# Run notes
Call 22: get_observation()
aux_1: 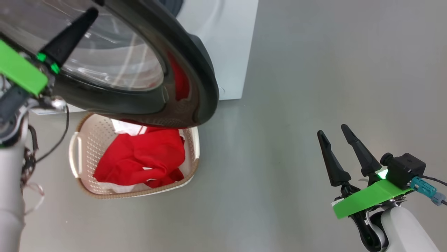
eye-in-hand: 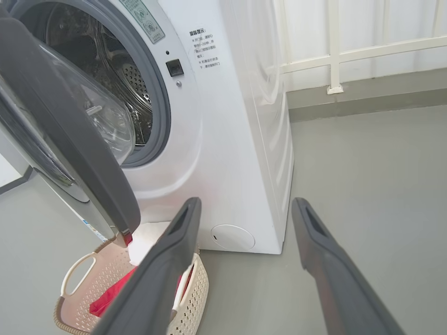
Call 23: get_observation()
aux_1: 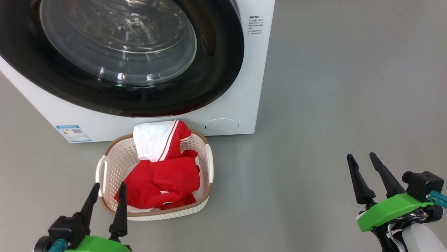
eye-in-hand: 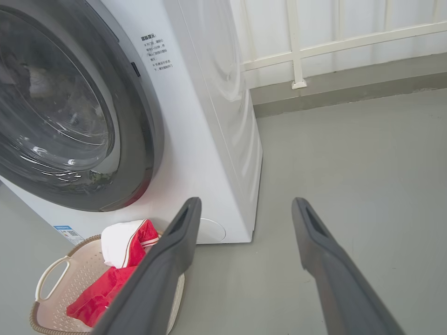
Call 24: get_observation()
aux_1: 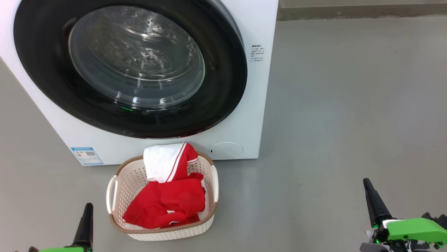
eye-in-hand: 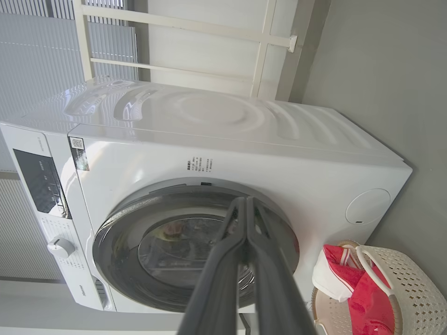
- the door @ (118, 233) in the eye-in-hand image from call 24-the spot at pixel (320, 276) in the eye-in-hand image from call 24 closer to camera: the door @ (118, 233) in the eye-in-hand image from call 24
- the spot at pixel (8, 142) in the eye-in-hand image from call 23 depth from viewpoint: 19.0 inches
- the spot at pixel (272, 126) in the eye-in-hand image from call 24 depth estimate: 20.9 inches
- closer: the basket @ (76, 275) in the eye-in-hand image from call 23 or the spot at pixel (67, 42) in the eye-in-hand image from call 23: the spot at pixel (67, 42) in the eye-in-hand image from call 23
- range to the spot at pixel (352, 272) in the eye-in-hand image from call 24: 18.6 inches
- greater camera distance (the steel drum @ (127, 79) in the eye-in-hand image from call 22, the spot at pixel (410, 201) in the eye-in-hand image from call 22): the steel drum @ (127, 79) in the eye-in-hand image from call 22
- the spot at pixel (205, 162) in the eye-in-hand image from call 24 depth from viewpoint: 16.5 inches
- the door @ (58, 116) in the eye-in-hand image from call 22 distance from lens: 7.5 inches
